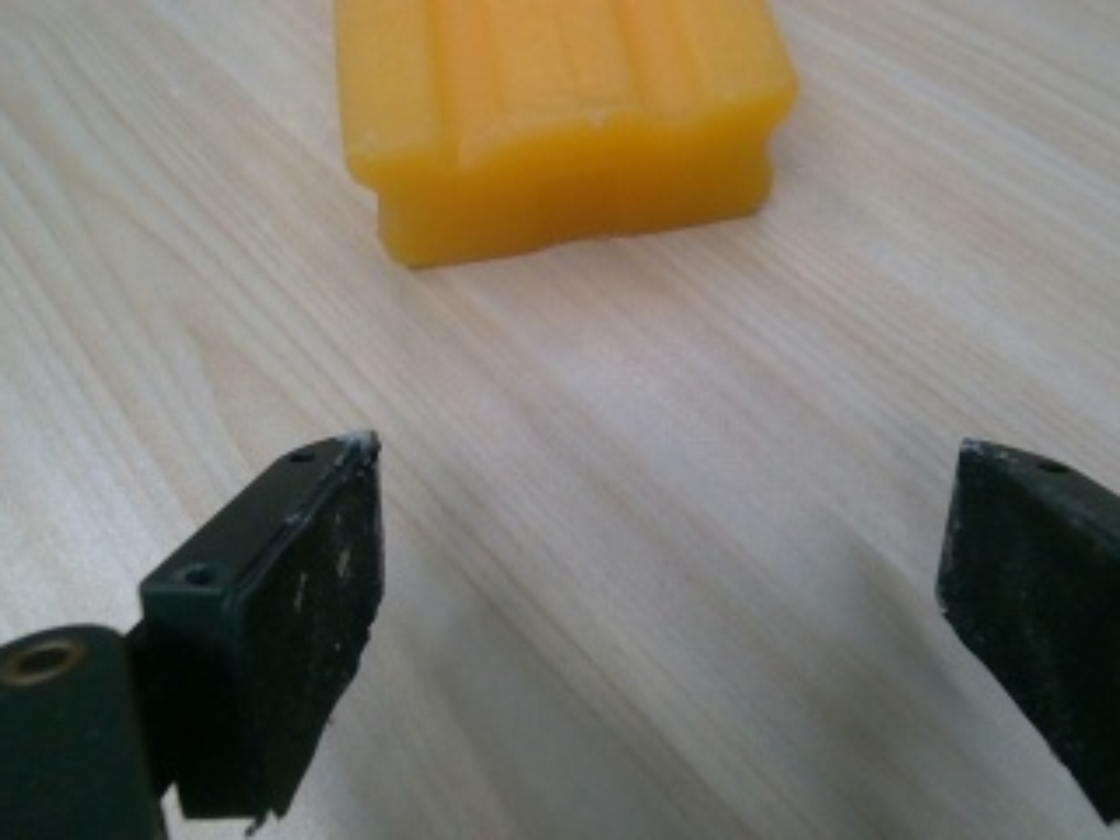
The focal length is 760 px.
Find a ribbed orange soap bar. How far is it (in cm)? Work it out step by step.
Location: (554, 120)
Edges: (344, 133), (768, 133)
Span in the image = 768 - 344 = 424 px
Physical span ≈ 6.6 cm
Depth = focal length * physical span / span in the image = 760 * 6.6 / 424 = 11.8 cm
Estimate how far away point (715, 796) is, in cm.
10.3
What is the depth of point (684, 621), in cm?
11.3
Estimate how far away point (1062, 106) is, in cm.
15.3
